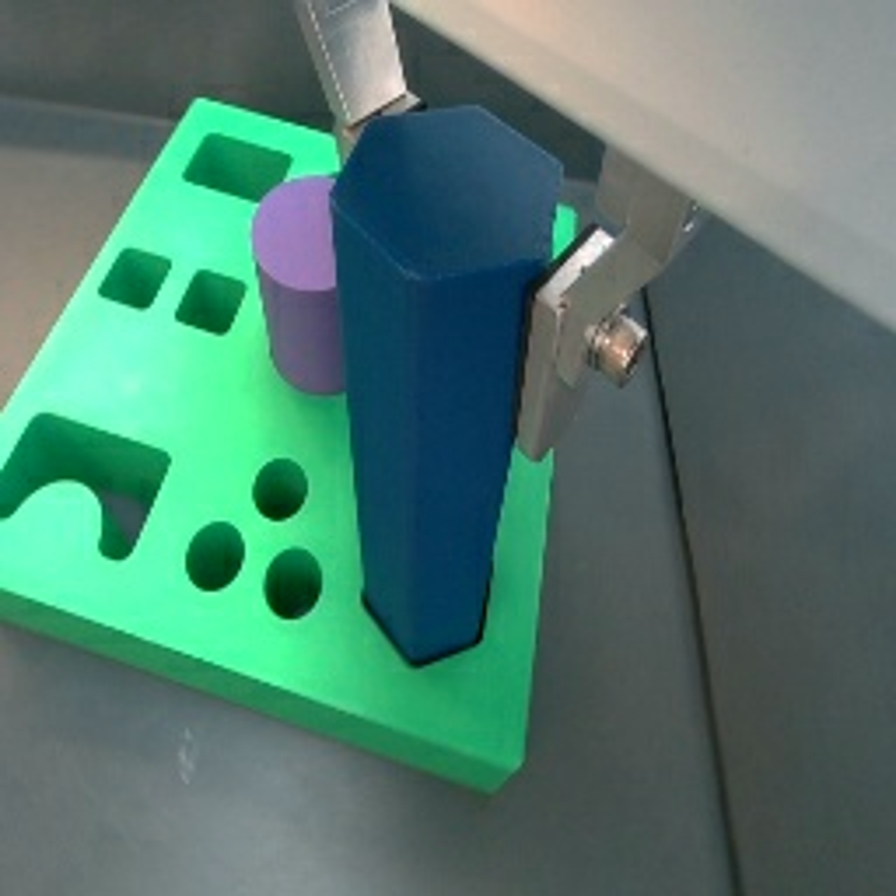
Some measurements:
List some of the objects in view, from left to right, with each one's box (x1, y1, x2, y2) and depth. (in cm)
1. green board with holes: [0, 102, 550, 791]; 21.5 cm
2. purple cylinder: [252, 175, 343, 396]; 21.5 cm

